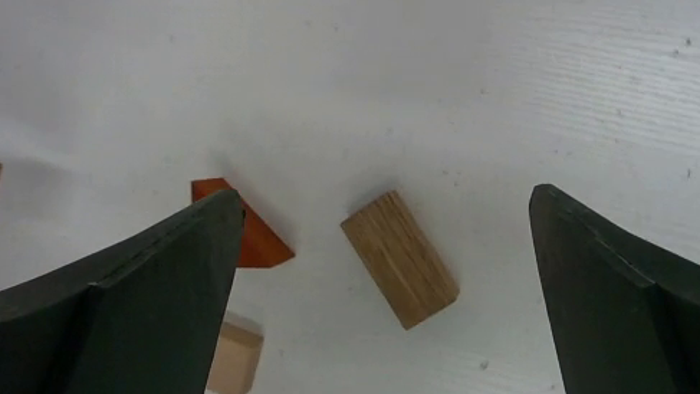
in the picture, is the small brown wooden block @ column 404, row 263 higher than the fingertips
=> no
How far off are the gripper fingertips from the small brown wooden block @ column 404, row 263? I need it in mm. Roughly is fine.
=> 124 millimeters
